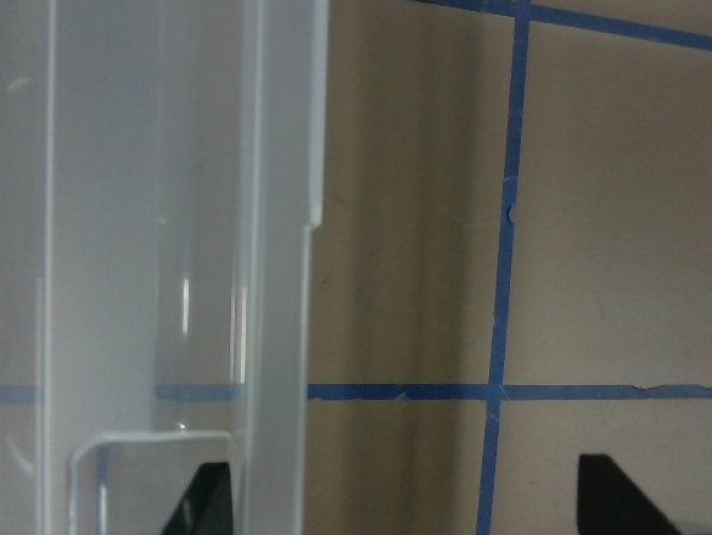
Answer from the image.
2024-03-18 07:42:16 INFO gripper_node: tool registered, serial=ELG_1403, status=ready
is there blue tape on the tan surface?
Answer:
Yes, there is.
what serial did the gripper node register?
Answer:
The gripper node registered serial ELG_1403.
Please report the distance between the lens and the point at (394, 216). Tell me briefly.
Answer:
Roughly 33.8 cm from the viewpoint.
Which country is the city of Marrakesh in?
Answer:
Morocco
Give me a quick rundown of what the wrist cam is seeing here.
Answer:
A flat tan surface is marked with blue tape lines that cross each other. A translucent, whitish plastic item with raised edges fills the left side. Two dark gripper fingertips poke in at the bottom edge.
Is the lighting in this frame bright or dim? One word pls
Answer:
Dim
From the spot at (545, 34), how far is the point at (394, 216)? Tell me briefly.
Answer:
15.0 cm or so.
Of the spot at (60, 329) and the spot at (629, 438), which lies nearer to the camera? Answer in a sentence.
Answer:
That's the spot at (60, 329).
